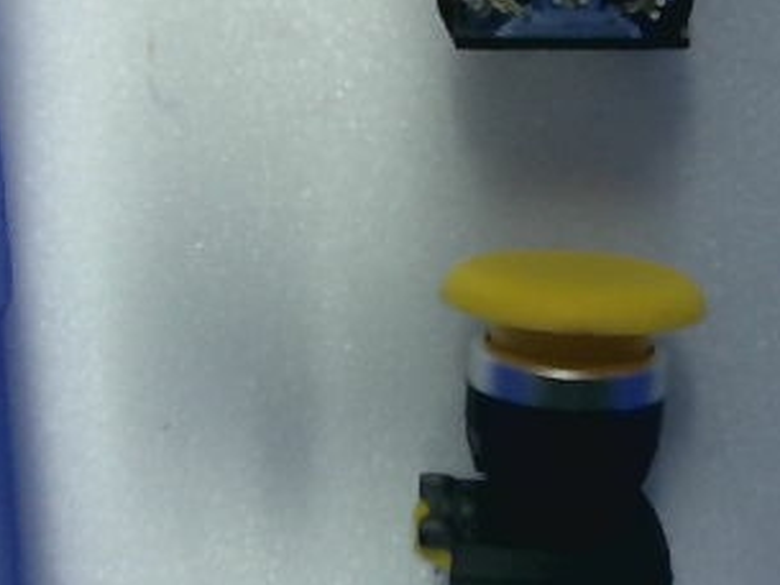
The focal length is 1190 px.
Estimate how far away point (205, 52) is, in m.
0.187
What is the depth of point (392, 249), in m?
0.192
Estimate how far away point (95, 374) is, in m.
0.194
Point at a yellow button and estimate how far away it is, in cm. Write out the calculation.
Pixel: (530, 289)
Edge pixels: (443, 285), (704, 300)
Apparent size = √((704 − 443)² + (300 − 285)²) = 261 px
True size ≈ 4.0 cm
Depth = focal length × true size ÷ apparent size = 1190 × 4.0 ÷ 261 = 18.2 cm
